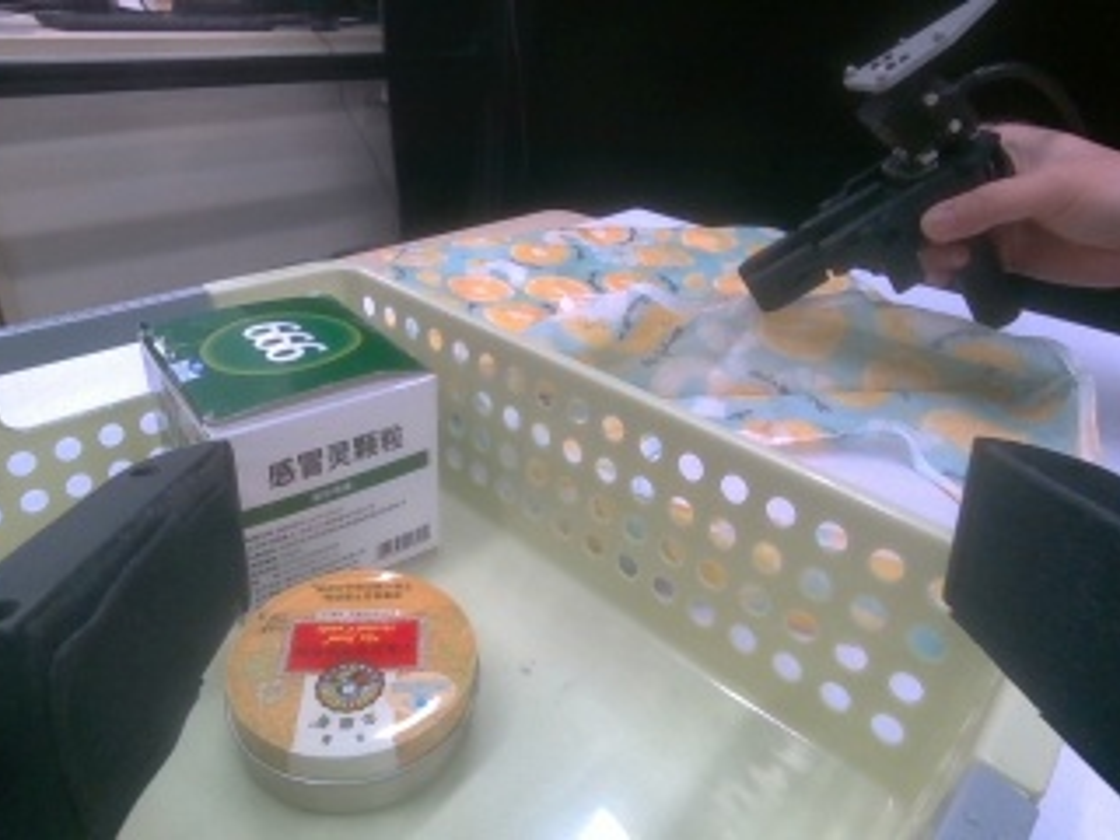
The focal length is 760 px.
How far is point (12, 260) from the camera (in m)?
1.355
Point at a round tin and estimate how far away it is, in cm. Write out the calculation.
Location: (355, 663)
Opposite edges: (229, 691), (474, 691)
Size in pixels = 474 - 229 = 245 px
Actual size ~ 6.7 cm
Depth = focal length * actual size / size in pixels = 760 * 6.7 / 245 = 20.8 cm
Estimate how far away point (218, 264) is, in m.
1.638
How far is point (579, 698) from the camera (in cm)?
23.3
